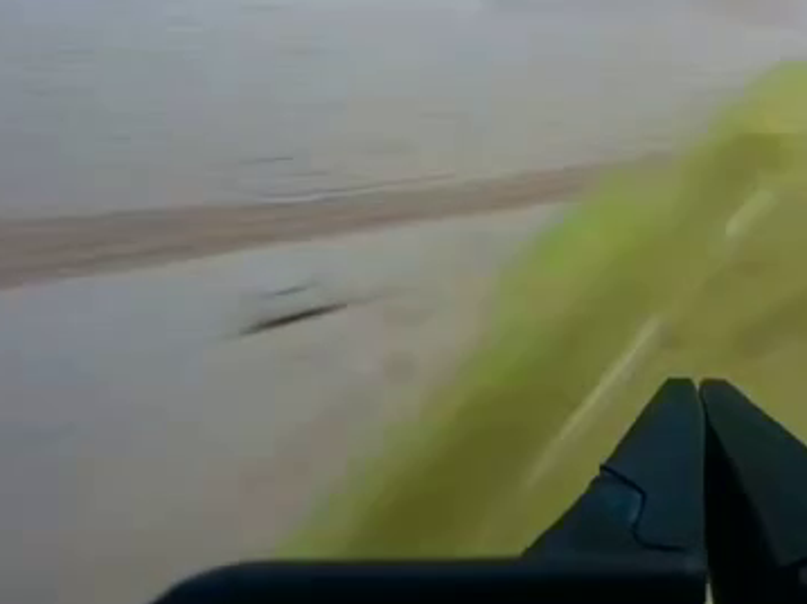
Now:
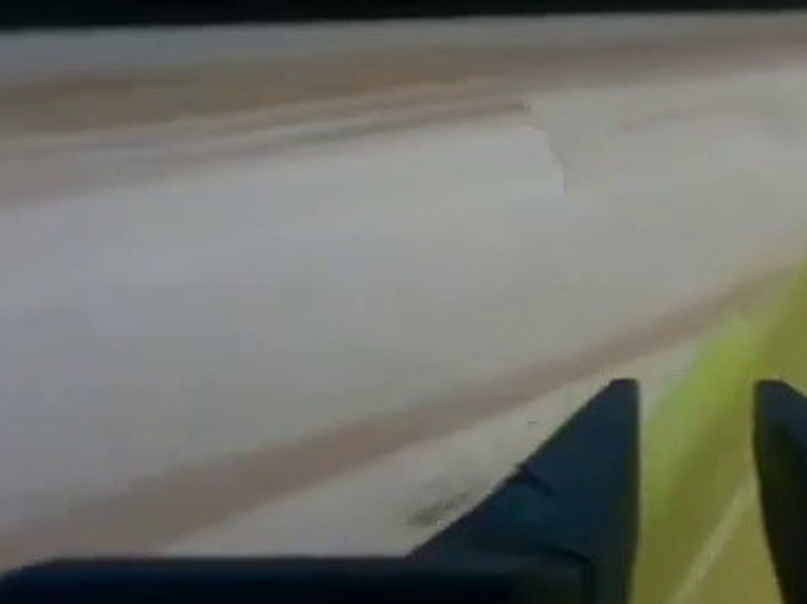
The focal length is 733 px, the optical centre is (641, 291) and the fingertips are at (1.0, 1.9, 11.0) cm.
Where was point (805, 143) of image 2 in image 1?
[757, 23]
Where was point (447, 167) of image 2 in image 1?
out of view
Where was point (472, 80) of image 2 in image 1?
out of view
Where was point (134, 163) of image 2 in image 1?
out of view
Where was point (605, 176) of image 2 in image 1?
[519, 10]
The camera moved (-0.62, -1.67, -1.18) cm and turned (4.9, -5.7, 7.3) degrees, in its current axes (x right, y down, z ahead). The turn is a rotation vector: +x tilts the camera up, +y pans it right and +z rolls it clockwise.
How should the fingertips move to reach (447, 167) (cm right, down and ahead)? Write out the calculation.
Match in image 1: out of view, so can't triangulate
Depth ~ 15.3 cm
Right of the camera = (x - centre x) * depth / focal length = (447 - 641) * 15.3 / 733 = -4.0 cm
Down from the camera = (y - centre y) * depth / focal length = (167 - 291) * 15.3 / 733 = -2.6 cm
From the fingertips = (right, down, depth) - fingertips = (-4.0, -2.6, 15.3) - (1.0, 1.9, 11.0) = (-5.0, -4.5, 4.3) cm
Between the fingers? no
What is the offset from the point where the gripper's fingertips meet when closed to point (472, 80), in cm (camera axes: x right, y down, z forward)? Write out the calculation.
Match in image 1: out of view, so can't triangulate
Depth ~ 16.7 cm
Right of the camera = (x - centre x) * depth / focal length = (472 - 641) * 16.7 / 733 = -3.9 cm
Down from the camera = (y - centre y) * depth / focal length = (80 - 291) * 16.7 / 733 = -4.8 cm
From the fingertips = (right, down, depth) - fingertips = (-3.9, -4.8, 16.7) - (1.0, 1.9, 11.0) = (-4.9, -6.7, 5.7) cm
Between the fingers? no
